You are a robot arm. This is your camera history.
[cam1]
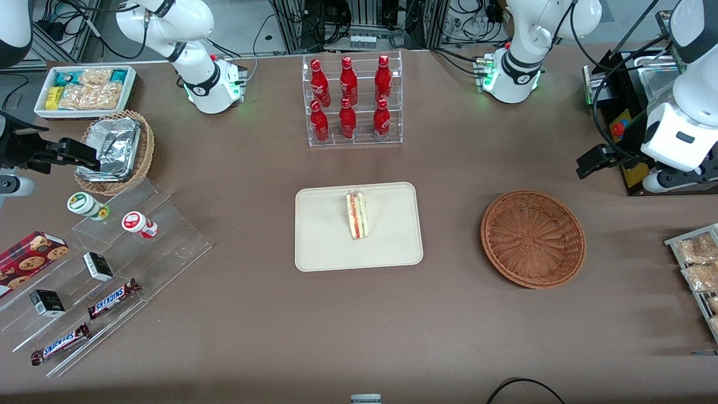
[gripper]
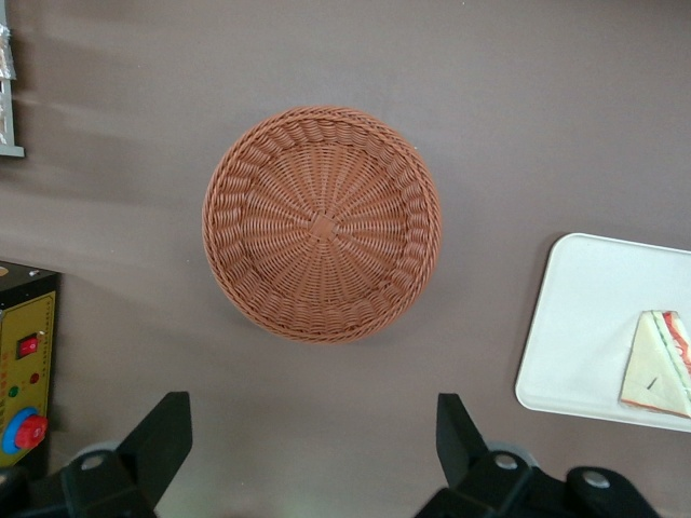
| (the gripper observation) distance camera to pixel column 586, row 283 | 58.6 centimetres |
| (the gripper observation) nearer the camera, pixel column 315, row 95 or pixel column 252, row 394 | Pixel column 315, row 95 |
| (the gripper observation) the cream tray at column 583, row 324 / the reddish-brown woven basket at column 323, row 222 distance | 39.9 centimetres |
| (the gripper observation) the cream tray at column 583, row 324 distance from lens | 59.8 centimetres |
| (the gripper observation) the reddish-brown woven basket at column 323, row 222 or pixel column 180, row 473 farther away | Pixel column 180, row 473 |
